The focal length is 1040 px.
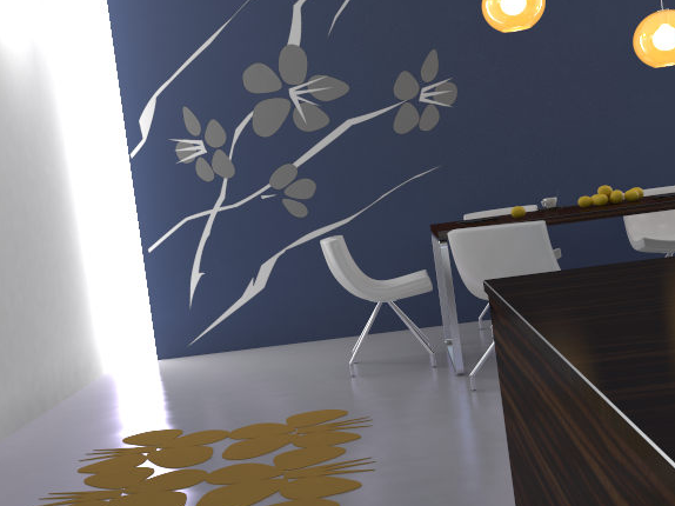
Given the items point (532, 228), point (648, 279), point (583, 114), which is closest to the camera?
point (648, 279)

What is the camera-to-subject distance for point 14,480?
14.8ft

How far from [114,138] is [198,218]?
0.99 metres

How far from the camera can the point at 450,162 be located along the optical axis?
7639 mm

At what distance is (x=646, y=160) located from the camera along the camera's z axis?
24.8ft

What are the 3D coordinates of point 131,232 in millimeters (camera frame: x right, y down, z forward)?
(-1616, -161, 8088)

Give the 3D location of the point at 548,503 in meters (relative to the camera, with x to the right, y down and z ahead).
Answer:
(0.27, 0.32, 1.36)

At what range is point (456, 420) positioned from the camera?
4.60 metres

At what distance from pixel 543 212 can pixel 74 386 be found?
3.18 metres

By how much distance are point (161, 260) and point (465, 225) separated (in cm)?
277

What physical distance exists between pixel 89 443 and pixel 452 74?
3924mm

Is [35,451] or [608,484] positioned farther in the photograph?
[35,451]

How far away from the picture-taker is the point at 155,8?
7.68 m

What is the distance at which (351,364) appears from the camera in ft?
19.8

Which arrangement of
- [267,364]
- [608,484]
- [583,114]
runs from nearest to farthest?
1. [608,484]
2. [267,364]
3. [583,114]

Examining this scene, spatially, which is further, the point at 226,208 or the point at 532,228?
the point at 226,208

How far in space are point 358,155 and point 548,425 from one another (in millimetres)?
6488

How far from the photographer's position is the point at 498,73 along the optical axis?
7.59 m

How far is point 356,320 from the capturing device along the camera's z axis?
7.74m

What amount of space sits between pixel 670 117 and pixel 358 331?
271 centimetres

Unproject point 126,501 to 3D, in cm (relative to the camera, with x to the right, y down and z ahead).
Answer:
(-80, 94, 392)

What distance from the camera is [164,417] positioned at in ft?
18.2
